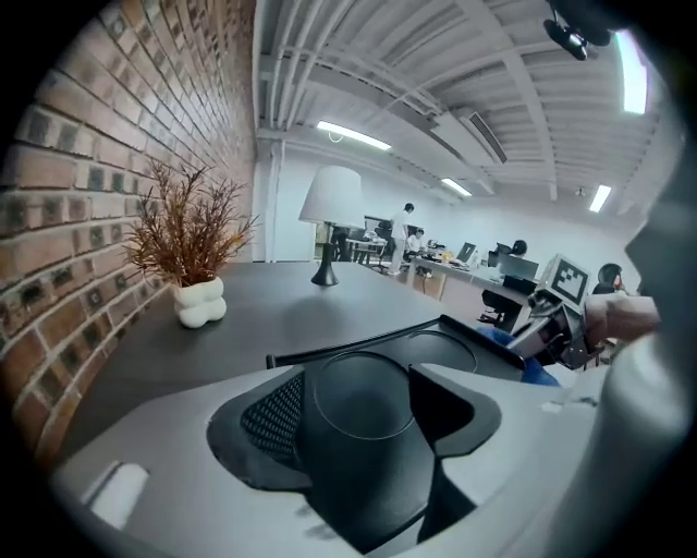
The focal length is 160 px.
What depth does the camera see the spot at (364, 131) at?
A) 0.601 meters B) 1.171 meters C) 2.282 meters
C
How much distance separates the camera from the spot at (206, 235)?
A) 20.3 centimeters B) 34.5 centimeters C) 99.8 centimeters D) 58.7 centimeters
A
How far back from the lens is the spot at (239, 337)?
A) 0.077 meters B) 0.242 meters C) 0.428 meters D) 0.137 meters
B
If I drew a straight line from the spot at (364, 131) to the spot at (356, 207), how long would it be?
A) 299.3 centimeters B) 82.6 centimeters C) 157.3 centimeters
A
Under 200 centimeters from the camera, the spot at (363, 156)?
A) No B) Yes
A
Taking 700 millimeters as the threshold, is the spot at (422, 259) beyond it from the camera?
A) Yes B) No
A
